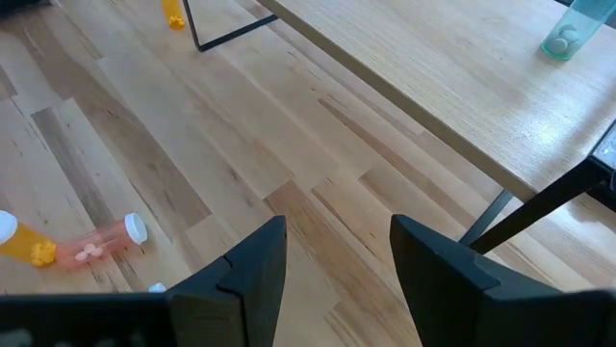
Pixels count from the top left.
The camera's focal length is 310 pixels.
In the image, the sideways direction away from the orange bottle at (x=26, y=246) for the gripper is right.
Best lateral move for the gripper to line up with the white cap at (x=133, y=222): left.
